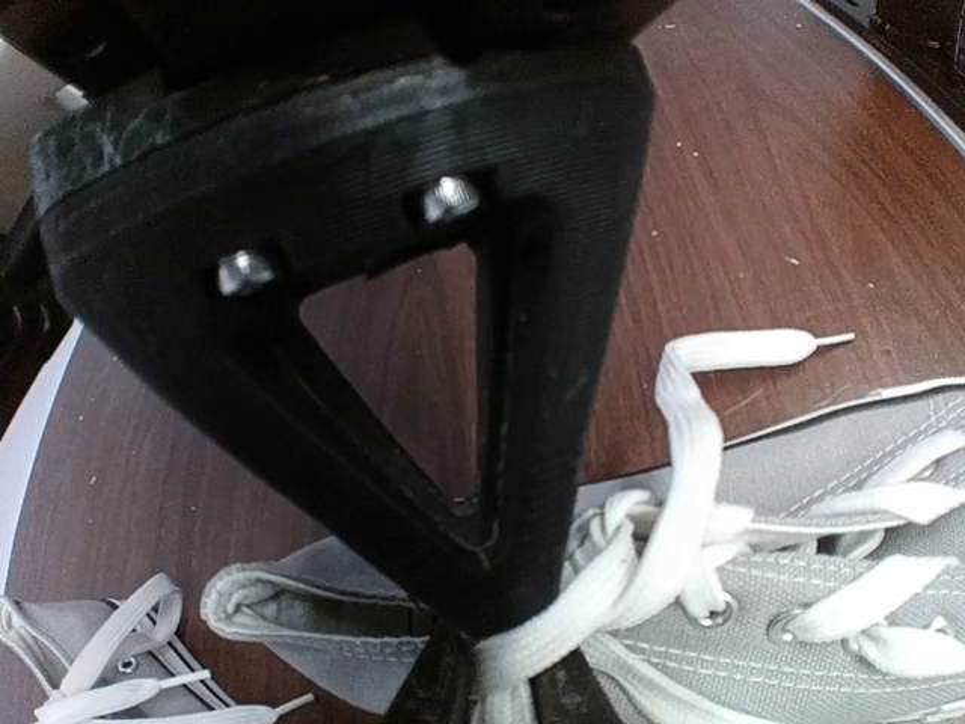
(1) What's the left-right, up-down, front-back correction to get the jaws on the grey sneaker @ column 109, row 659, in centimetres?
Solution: Move 13 cm left, 5 cm down and 0 cm forward.
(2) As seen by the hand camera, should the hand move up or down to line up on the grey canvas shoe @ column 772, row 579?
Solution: Up.
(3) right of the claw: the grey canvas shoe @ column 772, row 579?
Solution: Yes
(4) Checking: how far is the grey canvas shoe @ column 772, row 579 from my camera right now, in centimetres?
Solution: Its depth is about 8 cm.
